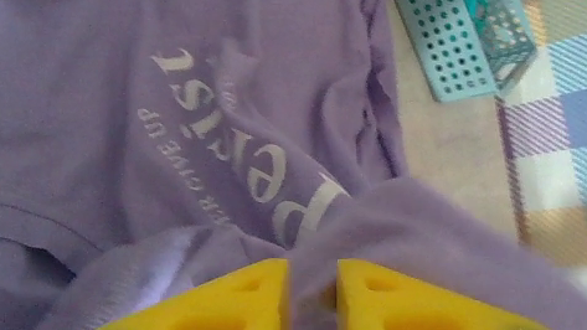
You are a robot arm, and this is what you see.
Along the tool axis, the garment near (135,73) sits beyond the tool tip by 22 centimeters.
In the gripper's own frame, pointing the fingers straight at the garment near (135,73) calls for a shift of 11 centimeters left and 5 centimeters down.
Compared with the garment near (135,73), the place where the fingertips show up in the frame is lower.
